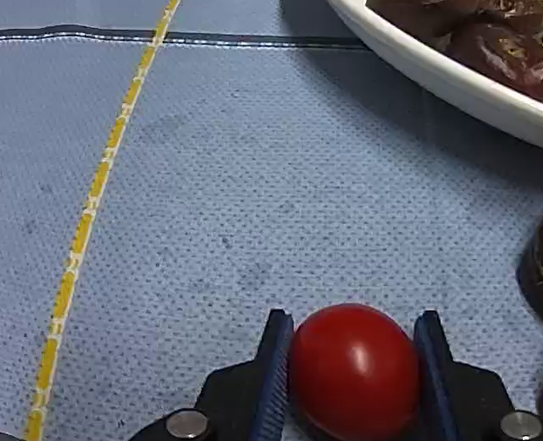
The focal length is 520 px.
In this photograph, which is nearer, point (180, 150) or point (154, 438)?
point (154, 438)

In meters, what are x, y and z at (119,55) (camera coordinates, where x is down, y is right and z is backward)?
(-0.067, -0.064, -0.201)

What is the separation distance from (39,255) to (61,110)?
2.49 inches

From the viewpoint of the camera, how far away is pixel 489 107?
13.8 centimetres

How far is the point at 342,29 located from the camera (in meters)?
0.209

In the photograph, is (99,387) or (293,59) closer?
(99,387)

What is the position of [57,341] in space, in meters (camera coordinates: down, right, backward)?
(0.033, -0.059, -0.132)

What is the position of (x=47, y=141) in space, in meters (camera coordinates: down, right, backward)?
(-0.027, -0.082, -0.174)

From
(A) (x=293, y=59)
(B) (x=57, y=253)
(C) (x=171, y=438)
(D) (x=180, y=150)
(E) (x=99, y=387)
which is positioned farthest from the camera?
(A) (x=293, y=59)

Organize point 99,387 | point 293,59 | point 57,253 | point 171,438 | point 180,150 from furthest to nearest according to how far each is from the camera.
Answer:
point 293,59
point 180,150
point 57,253
point 99,387
point 171,438

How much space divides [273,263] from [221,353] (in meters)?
0.030

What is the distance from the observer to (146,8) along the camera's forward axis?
0.222 m

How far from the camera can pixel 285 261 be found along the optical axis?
145 millimetres

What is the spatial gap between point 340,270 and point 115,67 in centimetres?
12.3

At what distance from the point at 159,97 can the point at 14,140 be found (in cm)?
5.7

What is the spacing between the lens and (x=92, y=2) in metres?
0.227

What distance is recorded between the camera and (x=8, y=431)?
0.117 metres

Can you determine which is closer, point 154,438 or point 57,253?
point 154,438

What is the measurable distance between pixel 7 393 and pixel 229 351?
63 mm

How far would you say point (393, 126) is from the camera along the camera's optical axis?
0.174m

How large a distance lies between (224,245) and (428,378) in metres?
0.072

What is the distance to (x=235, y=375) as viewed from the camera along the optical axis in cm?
9.9

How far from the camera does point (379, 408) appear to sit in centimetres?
10.0
